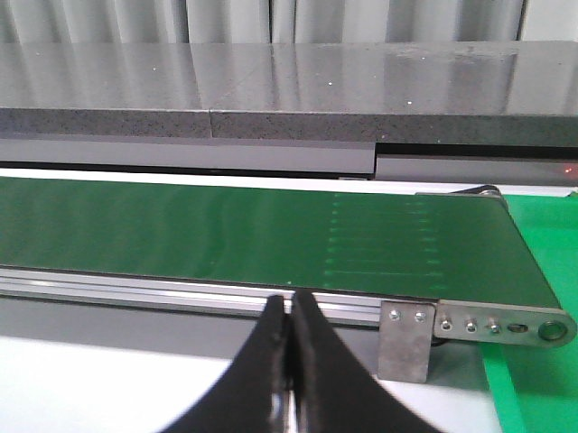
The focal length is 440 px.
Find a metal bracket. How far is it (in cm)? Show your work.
Pixel: (406, 322)
Opposite edges: (379, 339), (430, 343)
Span in the image = sqrt((430 - 379)^2 + (343 - 339)^2) = 51 px
Real span ≈ 3.3 cm
Distance from the camera = focal length * real span / span in the image = 440 * 3.3 / 51 = 28.5 cm
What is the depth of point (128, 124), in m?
0.619
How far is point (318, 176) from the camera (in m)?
0.634
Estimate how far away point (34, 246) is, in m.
0.357
